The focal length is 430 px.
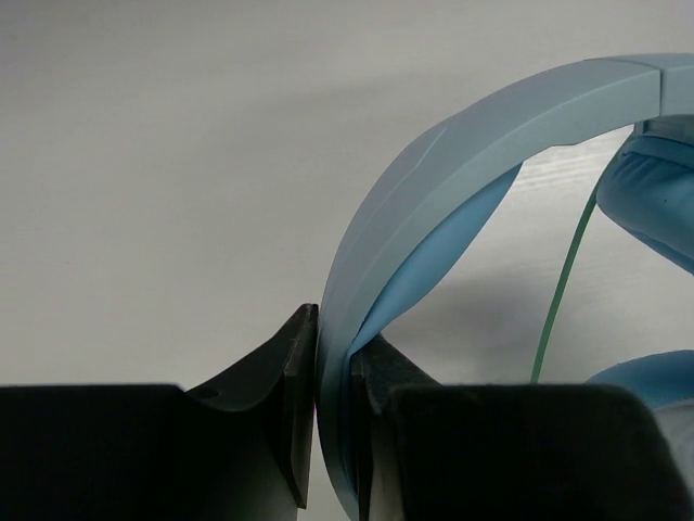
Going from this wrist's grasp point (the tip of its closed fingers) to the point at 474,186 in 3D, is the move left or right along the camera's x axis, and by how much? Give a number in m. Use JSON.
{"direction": "right", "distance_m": 0.033}

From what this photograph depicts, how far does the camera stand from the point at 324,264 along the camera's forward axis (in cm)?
32.8

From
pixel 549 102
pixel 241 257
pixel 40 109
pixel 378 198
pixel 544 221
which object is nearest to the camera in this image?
pixel 549 102

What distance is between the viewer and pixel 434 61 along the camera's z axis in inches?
12.96

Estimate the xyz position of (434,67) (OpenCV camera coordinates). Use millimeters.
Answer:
(66, -155, 329)

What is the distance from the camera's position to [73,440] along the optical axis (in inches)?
1.23

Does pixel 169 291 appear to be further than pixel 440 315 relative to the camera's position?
Yes

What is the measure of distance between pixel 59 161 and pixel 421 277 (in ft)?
1.253

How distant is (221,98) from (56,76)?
0.155 meters

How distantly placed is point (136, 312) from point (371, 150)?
0.230 m

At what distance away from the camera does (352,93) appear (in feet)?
1.099

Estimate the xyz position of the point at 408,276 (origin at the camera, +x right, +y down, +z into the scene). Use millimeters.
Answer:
(14, 2, 105)

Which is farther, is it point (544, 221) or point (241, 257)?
point (241, 257)

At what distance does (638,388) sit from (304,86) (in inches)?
11.83

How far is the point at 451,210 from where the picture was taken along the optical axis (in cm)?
9.5

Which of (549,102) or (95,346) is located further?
(95,346)

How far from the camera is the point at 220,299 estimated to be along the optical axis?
336 millimetres

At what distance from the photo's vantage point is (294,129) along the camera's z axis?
339 millimetres

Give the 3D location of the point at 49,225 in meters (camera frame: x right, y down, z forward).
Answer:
(-0.257, -0.035, 0.358)

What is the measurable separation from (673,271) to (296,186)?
0.282 metres

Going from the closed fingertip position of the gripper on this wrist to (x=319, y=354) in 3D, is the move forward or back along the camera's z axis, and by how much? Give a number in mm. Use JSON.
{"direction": "back", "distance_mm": 36}

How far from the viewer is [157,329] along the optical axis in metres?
0.340

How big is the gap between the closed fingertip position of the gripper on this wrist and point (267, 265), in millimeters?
194

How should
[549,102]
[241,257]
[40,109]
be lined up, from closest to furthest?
[549,102] → [241,257] → [40,109]

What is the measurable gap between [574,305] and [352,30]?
27.2cm

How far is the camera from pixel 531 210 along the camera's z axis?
0.312 metres

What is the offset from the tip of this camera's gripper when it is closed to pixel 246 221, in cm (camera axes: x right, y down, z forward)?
(-7.6, -5.2, 18.8)
